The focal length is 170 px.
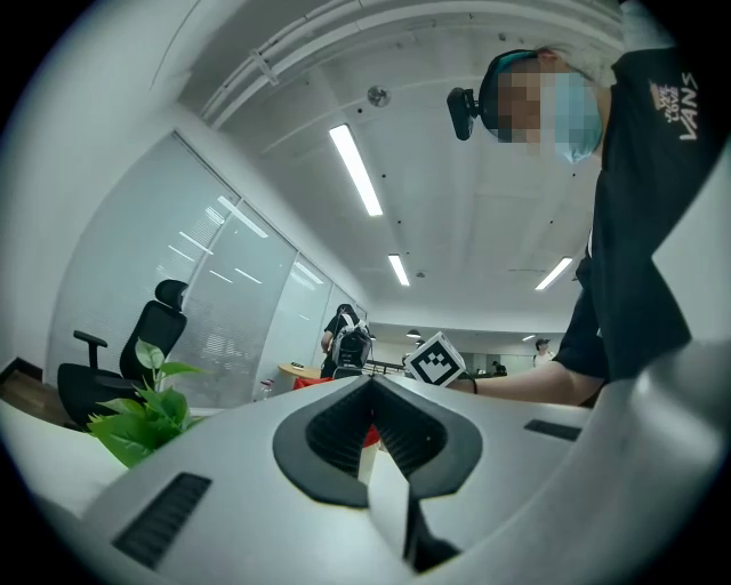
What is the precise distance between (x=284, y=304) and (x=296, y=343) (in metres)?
0.656

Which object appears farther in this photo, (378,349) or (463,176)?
(378,349)

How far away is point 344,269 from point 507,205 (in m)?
3.444

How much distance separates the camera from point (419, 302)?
5.154m

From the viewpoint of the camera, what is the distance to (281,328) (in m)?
2.240

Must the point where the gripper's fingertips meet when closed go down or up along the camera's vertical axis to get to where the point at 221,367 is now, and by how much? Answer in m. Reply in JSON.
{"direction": "down", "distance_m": 0.790}

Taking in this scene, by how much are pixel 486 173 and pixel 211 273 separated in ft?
12.365

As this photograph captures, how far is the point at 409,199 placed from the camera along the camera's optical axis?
2.799 m

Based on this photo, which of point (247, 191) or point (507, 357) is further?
point (507, 357)

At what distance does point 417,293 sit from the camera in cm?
537.1

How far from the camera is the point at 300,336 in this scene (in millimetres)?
2585

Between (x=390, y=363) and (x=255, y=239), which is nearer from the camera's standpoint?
(x=255, y=239)

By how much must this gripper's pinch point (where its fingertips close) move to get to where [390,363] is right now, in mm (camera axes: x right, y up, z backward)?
(759, -2424, -5347)

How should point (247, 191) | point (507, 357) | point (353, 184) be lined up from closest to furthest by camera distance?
point (247, 191)
point (353, 184)
point (507, 357)

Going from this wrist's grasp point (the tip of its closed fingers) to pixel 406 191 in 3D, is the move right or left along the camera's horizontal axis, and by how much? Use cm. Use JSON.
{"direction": "right", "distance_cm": 65.6}

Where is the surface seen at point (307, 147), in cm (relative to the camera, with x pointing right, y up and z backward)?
(-88.2, 211.7, -207.1)

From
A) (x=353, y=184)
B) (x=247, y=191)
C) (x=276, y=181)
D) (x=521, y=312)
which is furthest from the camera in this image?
(x=521, y=312)

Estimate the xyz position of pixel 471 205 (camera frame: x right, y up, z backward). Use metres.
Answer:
(1.820, 1.483, -2.576)

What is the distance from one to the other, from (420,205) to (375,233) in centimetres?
113.2

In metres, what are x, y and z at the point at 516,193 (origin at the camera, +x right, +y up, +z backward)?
(2.456, 1.579, -2.079)

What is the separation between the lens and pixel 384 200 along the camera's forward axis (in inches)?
115.08

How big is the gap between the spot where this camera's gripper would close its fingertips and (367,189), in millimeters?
2130

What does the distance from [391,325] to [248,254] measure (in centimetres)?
429.1

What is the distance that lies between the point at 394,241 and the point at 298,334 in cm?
269.8

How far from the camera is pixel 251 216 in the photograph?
1.767 meters

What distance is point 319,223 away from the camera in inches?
116.65

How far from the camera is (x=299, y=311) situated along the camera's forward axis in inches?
101.36
